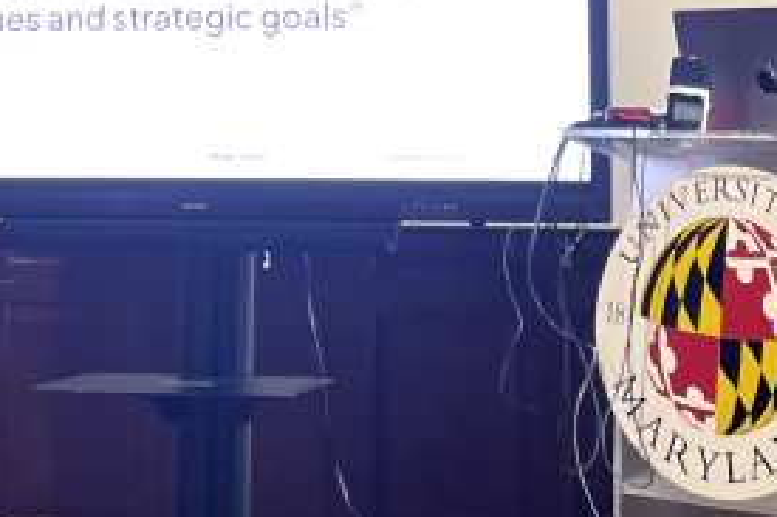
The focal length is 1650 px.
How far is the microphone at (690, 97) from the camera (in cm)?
211.9
